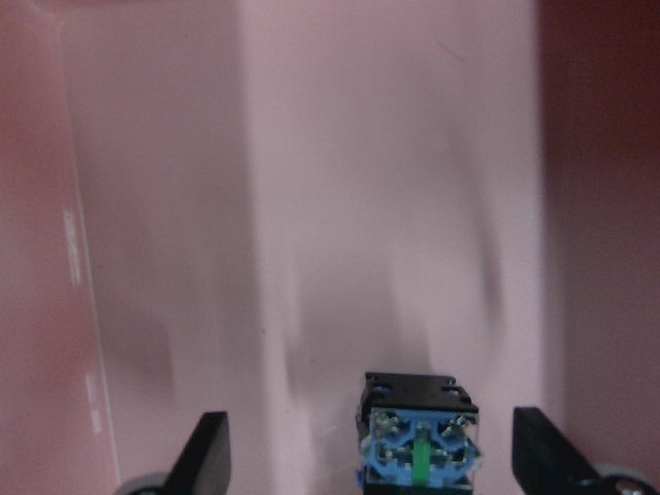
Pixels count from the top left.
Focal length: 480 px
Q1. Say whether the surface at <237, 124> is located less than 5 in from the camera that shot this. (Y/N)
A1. N

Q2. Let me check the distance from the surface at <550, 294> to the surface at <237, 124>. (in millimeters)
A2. about 122 mm

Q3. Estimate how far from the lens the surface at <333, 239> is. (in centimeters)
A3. about 16 cm

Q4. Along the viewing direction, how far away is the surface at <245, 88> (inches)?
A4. about 6 in

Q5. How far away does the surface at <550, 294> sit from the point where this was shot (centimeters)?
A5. about 17 cm

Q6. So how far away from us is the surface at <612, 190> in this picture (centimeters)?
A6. about 16 cm

